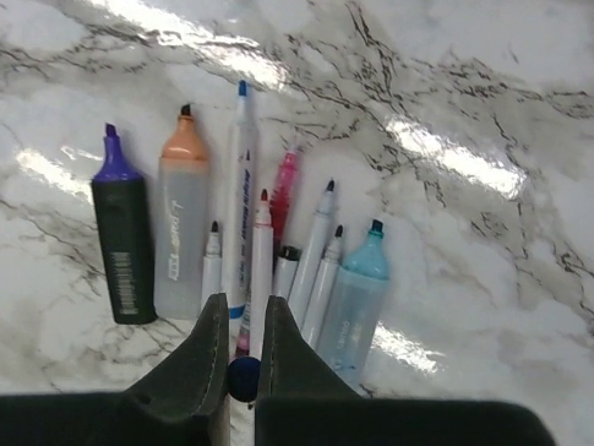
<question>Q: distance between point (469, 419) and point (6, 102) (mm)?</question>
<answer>277 millimeters</answer>
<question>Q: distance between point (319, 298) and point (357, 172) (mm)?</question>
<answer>61 millimeters</answer>
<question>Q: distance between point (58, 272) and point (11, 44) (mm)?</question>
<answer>119 millimeters</answer>
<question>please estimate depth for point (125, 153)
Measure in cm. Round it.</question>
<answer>24 centimeters</answer>
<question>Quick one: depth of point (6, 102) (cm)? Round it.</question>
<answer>24 centimeters</answer>
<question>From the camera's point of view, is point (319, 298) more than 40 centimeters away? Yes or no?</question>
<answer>no</answer>
